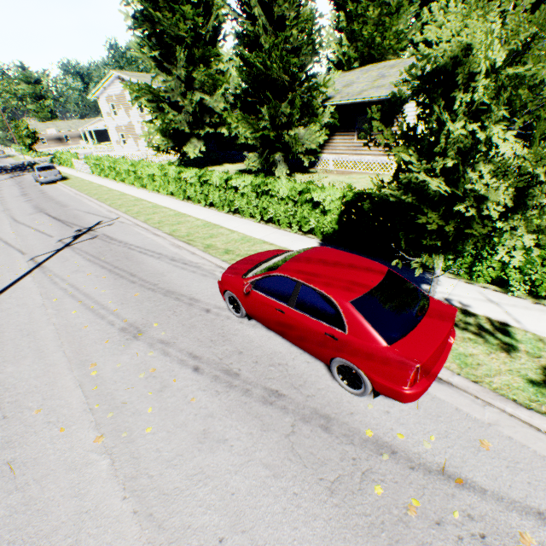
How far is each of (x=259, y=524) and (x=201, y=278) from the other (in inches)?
238

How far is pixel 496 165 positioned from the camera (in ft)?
9.94

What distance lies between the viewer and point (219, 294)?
288 inches

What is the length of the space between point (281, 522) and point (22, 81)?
343ft

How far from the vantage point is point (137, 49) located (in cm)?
2264

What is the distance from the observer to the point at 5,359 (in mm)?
5785

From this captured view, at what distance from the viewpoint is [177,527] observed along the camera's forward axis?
316 cm

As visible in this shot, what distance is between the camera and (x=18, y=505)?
11.4 ft

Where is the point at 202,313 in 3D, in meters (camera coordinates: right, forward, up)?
(-1.72, 6.65, -0.99)

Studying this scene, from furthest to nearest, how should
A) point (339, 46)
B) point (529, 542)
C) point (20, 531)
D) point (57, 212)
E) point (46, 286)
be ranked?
point (339, 46) > point (57, 212) > point (46, 286) > point (20, 531) > point (529, 542)

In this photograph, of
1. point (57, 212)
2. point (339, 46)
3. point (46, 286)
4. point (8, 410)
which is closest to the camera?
point (8, 410)

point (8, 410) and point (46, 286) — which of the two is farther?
point (46, 286)

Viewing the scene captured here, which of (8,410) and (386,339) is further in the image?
(8,410)

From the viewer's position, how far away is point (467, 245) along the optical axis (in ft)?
14.0

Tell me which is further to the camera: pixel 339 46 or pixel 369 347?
pixel 339 46

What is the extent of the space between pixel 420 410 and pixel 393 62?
23.8 meters

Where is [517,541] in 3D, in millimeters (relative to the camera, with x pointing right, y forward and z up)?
(2557, 2855, -2806)

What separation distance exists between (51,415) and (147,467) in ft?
7.04

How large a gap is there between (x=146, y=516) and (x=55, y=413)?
2.57 metres

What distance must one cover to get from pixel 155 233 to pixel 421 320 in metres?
10.9

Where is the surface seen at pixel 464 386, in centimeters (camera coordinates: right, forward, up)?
(304, 434, -181)

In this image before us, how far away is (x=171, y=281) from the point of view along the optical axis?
8.10 m

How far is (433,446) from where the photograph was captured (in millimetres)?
3701
